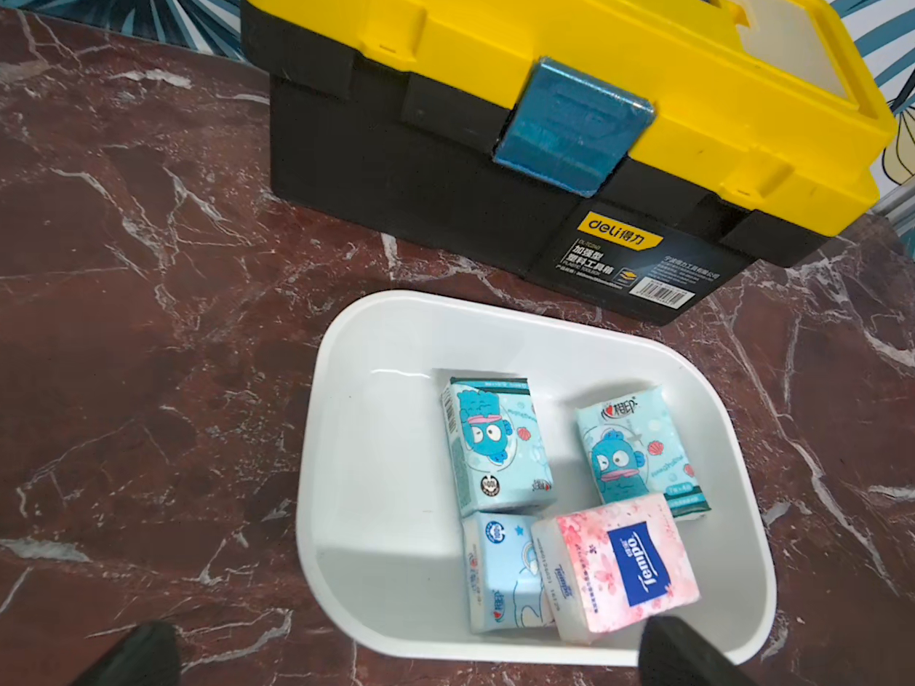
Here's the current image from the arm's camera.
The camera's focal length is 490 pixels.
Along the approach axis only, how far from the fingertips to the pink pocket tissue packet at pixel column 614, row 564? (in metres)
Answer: About 0.107 metres
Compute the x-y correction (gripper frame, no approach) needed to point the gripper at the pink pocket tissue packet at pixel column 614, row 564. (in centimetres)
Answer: Right 10.0 centimetres, down 10.1 centimetres
